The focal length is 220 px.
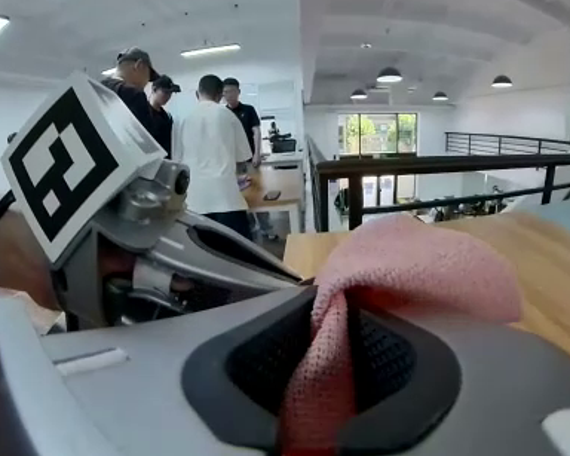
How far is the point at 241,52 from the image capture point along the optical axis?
13.806ft

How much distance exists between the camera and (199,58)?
4.352 metres

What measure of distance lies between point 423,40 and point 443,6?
1286 mm

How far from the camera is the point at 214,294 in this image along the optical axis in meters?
0.129

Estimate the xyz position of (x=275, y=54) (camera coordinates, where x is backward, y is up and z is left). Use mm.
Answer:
(-4196, 3931, 379)

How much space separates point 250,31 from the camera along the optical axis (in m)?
3.702

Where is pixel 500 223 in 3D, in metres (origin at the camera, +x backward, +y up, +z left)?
(-0.716, -0.036, -0.926)

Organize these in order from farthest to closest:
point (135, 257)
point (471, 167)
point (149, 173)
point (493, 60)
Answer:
point (493, 60) → point (471, 167) → point (149, 173) → point (135, 257)

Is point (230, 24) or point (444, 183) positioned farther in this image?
point (444, 183)

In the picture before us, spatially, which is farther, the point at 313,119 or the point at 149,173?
the point at 313,119

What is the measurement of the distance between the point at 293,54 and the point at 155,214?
5.627m

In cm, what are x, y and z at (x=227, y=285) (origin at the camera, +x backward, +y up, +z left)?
(-12.9, -3.3, 3.2)

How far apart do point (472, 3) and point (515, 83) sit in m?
2.887

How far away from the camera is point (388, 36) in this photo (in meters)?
3.432

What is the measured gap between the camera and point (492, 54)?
3.177m

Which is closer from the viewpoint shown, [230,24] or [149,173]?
[149,173]

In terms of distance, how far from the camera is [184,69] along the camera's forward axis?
458.0cm

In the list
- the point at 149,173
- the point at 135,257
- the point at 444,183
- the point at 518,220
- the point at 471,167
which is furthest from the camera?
the point at 444,183

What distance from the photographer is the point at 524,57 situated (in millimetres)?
2430

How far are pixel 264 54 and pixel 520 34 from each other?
6.300 m

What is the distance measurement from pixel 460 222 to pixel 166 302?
1.068 metres

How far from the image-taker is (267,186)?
1.691 metres

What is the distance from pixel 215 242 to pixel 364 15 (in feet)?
16.552
